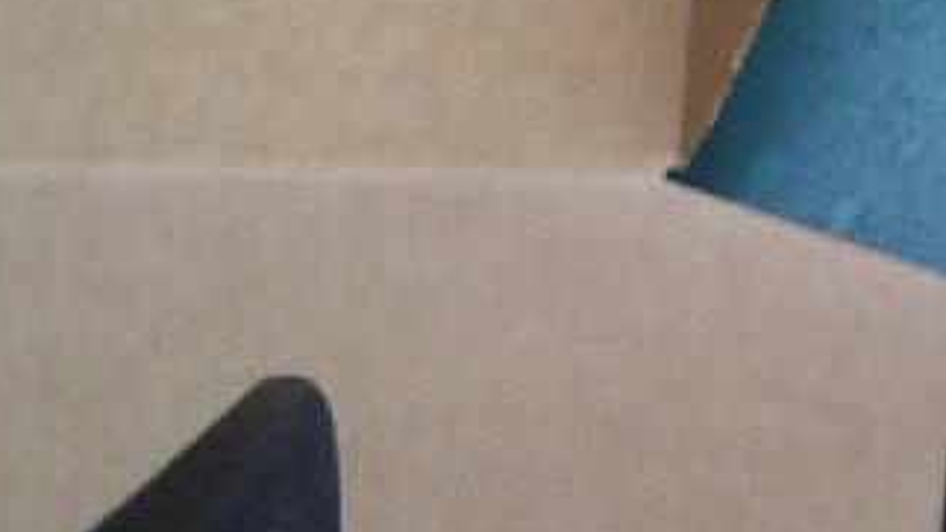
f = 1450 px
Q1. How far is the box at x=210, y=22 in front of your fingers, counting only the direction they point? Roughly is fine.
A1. 242 millimetres more.

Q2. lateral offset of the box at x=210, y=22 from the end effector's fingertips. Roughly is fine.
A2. 103 millimetres left.

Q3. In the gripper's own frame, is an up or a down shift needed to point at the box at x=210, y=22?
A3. Shift down.

